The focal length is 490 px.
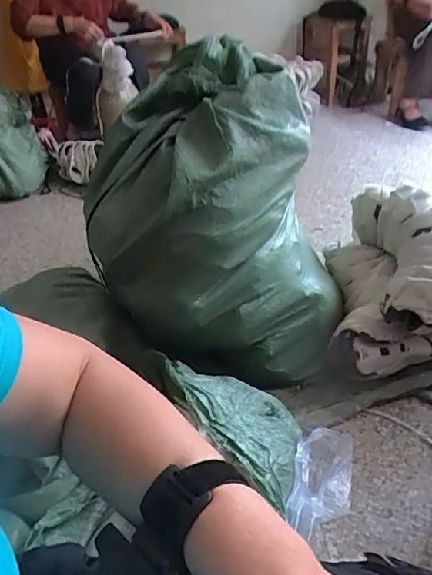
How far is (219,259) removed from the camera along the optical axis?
2.886ft

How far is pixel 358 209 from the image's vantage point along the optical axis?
46.23 inches

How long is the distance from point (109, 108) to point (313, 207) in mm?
1040

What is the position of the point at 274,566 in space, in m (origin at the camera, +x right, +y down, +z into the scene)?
(0.029, 0.137, 0.241)

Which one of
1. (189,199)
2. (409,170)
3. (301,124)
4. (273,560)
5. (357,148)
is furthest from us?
(357,148)

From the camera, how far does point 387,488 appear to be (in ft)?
2.829

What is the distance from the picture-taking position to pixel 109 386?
345mm

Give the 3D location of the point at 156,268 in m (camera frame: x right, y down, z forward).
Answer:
(-0.108, -0.034, 0.894)

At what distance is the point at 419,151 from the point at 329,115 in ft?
1.788

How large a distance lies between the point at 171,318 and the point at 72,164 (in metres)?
1.286

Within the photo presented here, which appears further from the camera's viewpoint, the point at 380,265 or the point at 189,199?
the point at 380,265

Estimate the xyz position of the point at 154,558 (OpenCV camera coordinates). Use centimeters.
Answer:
(-3.6, 15.6, 28.3)

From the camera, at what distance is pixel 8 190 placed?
1.886m

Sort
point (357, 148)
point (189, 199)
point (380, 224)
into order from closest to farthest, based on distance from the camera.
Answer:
1. point (189, 199)
2. point (380, 224)
3. point (357, 148)

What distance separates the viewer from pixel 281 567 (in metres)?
0.240

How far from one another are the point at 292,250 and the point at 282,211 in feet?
0.312

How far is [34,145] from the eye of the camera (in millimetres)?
1944

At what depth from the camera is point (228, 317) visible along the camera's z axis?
97.3 cm

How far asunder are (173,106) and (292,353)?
55.2 cm

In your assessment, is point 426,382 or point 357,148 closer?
point 426,382

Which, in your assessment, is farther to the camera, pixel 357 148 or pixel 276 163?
pixel 357 148

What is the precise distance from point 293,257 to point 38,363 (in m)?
0.750

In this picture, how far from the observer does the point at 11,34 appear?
241.8 centimetres
